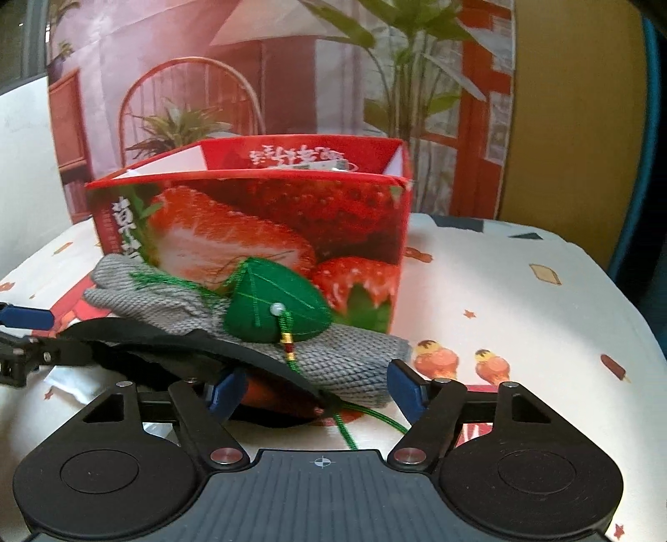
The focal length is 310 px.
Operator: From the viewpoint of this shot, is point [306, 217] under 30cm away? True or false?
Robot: True
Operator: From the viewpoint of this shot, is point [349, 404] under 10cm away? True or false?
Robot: False
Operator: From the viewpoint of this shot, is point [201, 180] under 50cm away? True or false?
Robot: True
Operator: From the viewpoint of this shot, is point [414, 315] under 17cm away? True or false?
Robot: False
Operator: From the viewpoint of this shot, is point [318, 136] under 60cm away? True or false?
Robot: True
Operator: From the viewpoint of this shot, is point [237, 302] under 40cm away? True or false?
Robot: True
